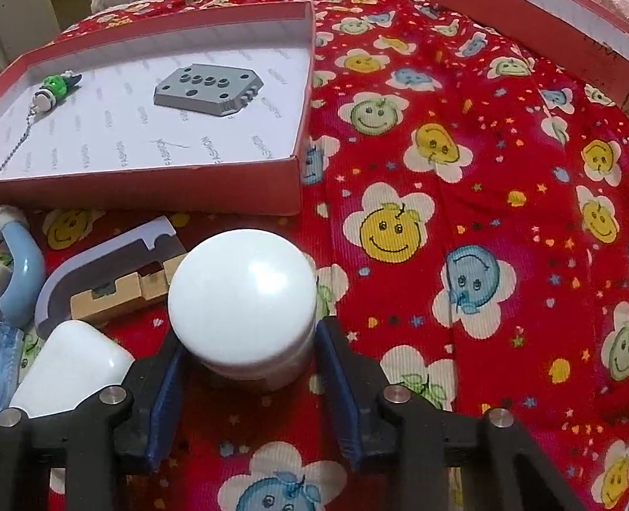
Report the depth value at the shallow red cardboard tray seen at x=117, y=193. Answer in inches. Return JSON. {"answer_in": 5.3}
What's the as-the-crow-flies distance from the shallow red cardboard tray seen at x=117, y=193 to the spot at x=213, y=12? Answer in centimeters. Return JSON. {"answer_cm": 17.4}
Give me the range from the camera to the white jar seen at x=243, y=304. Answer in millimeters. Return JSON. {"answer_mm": 91}
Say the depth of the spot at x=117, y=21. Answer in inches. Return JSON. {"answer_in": 13.8}
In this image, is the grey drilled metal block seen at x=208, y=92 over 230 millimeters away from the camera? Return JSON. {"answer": false}
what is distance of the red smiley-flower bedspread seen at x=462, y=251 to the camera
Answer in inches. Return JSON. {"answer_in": 5.5}
